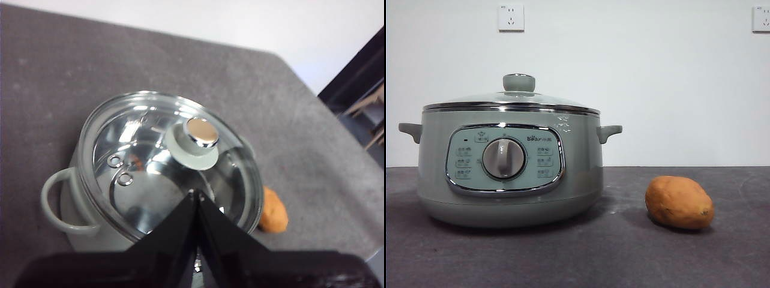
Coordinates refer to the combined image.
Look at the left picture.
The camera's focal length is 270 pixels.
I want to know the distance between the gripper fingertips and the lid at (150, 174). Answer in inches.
Roughly 13.0 in.

